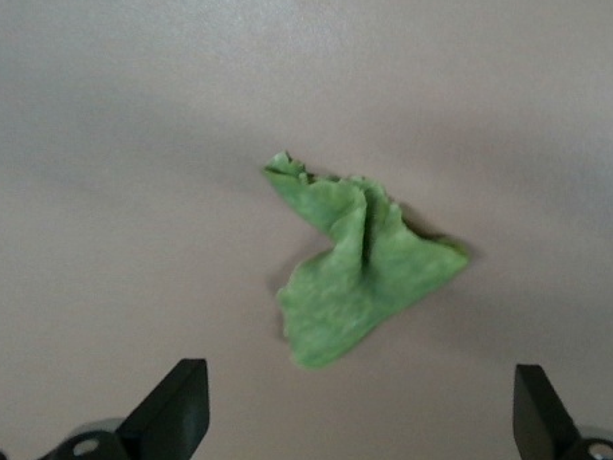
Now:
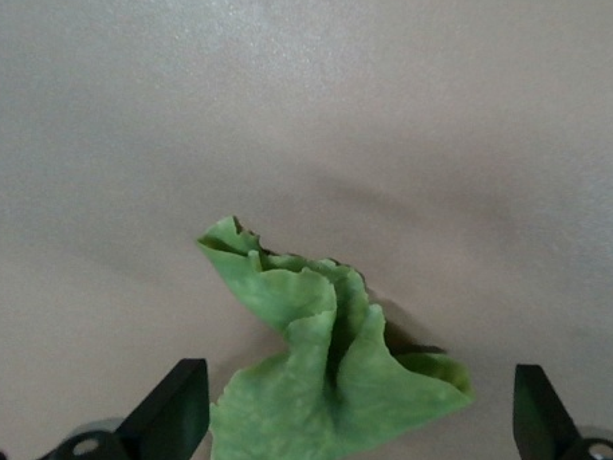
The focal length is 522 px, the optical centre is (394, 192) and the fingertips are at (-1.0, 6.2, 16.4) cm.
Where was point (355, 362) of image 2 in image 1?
[383, 242]
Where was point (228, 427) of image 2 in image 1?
[295, 304]
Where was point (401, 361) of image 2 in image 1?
[417, 236]
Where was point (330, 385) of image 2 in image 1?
[366, 264]
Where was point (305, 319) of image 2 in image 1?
[344, 217]
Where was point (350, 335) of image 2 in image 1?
[378, 227]
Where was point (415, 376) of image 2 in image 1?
[427, 246]
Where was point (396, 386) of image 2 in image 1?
[414, 257]
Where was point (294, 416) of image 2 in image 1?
[343, 287]
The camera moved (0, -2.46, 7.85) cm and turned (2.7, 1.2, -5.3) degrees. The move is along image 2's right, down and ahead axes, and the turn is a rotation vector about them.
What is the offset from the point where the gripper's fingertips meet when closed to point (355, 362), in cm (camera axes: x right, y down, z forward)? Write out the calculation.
Same point in image 1: (383, 242)
Lens distortion: small
With the camera's turn undone = (383, 242) rotated by (-2.7, -1.2, 5.3) degrees = (366, 265)
Disparity in y = 265 - 362 = -97 px
Pixels from centre = 265 - 192 = 73 px
Depth = (focal length × move down - pixels from centre × move ahead) / disparity = (522 × (-2.46) - 73 × 7.85) / (-97) = (-1284.12 - 573.05) / (-97) = -1857.17 / (-97) = 19.1 cm
Right of the camera = (x - centre x) × depth / focal length = (355 - 394) × 19.1 / 522 = -1.4 cm
Down from the camera = (y - centre y) × depth / focal length = (362 - 192) × 19.1 / 522 = 6.2 cm
Offset = (right, down, depth) - fingertips = (-1.4, 6.2, 19.1) - (-1.0, 6.2, 16.4) = (-0.4, 0.0, 2.7) cm
Between the fingers? no
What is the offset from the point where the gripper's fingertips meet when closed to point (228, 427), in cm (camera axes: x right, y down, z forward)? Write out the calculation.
Same point in image 1: (295, 304)
Lens distortion: small
With the camera's turn undone = (295, 304) rotated by (-2.7, -1.2, 5.3) degrees = (271, 320)
Disparity in y = 320 - 427 = -107 px
Pixels from centre = 320 - 192 = 128 px
Depth = (focal length × move down - pixels from centre × move ahead) / disparity = (522 × (-2.46) - 128 × 7.85) / (-107) = (-1284.12 - 1004.8) / (-107) = -2288.92 / (-107) = 21.4 cm
Right of the camera = (x - centre x) × depth / focal length = (228 - 394) × 21.4 / 522 = -6.8 cm
Down from the camera = (y - centre y) × depth / focal length = (427 - 192) × 21.4 / 522 = 9.6 cm
Offset = (right, down, depth) - fingertips = (-6.8, 9.6, 21.4) - (-1.0, 6.2, 16.4) = (-5.8, 3.4, 5.0) cm
Between the fingers? no
